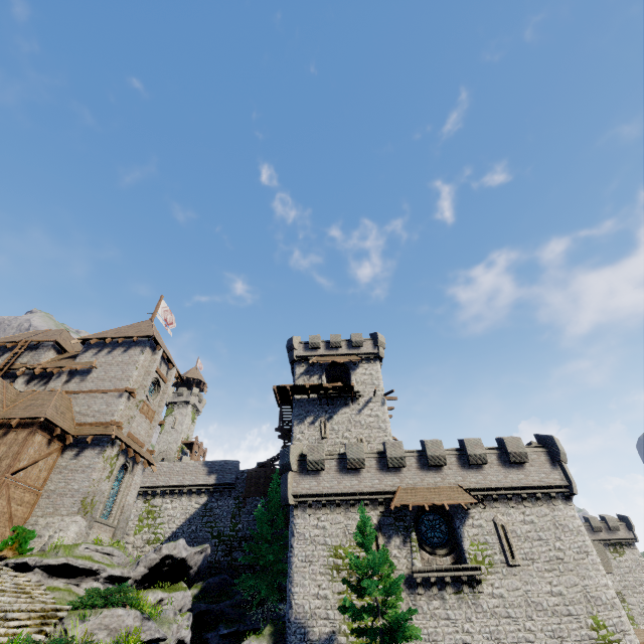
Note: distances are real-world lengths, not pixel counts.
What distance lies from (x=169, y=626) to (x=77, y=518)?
9228 mm

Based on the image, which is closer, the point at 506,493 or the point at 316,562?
the point at 316,562

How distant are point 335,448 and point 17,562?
22.2 meters

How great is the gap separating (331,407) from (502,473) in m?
16.0

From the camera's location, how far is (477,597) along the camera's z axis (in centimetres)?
1930

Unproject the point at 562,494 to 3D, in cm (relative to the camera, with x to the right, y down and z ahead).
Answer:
(1700, 1218, 2272)

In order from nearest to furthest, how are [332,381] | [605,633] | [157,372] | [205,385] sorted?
1. [605,633]
2. [157,372]
3. [332,381]
4. [205,385]

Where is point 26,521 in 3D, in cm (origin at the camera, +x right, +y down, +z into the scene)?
(-1806, 1221, 1969)

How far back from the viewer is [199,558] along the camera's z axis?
24609 mm

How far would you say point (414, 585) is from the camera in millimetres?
19766

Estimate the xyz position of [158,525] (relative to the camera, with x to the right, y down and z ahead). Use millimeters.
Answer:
(-17218, 21456, 33906)

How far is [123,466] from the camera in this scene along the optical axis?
82.5 feet

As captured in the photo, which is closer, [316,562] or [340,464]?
[316,562]

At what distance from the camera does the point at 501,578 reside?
19.8m

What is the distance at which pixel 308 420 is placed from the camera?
3284 cm

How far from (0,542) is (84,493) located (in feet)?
13.4

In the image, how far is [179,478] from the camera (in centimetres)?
3650

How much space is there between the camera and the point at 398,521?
2202cm

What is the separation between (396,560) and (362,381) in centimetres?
1730

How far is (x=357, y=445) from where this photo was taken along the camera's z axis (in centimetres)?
2466

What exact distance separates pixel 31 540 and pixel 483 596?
26768mm

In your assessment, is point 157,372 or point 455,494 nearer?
point 455,494

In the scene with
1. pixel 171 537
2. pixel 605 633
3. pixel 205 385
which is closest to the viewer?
pixel 605 633
